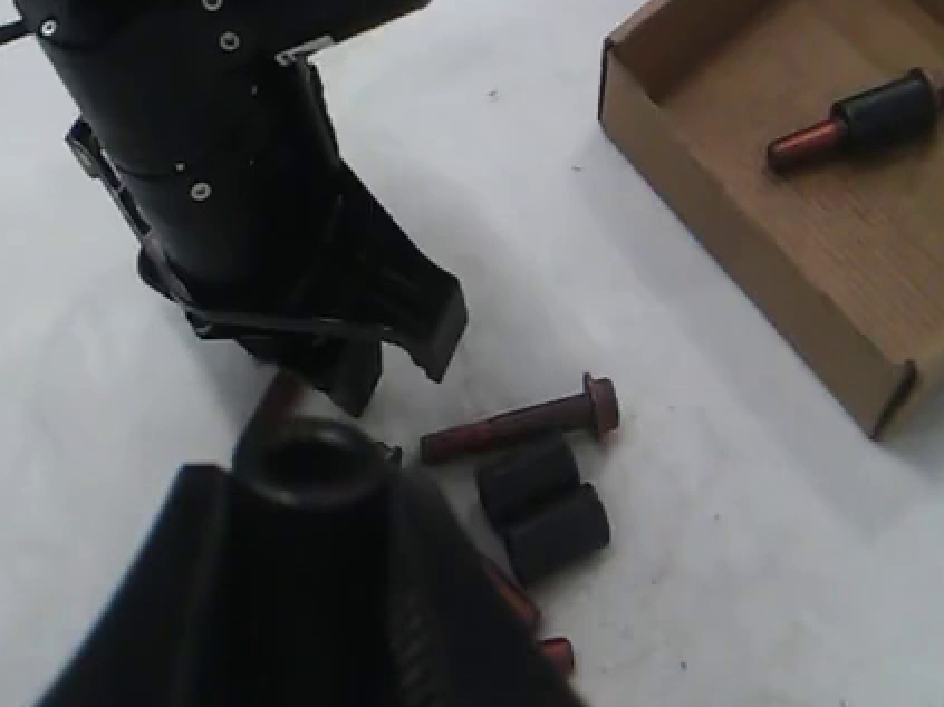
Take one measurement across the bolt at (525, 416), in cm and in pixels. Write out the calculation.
Actual span ≈ 5.7 cm
Endpoints: (441, 431), (617, 401)
Apparent span = √((617 - 441)² + (431 - 401)²) = 179 px
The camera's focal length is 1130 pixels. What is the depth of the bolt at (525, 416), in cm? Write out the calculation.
Depth = focal length × actual span / apparent span = 1130 × 5.7 / 179 = 36.0 cm
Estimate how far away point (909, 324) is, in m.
0.368
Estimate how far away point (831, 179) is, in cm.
39.9
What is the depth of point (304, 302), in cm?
31.9
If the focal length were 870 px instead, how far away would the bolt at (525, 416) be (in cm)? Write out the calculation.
Depth = focal length × actual span / apparent span = 870 × 5.7 / 179 = 27.7 cm
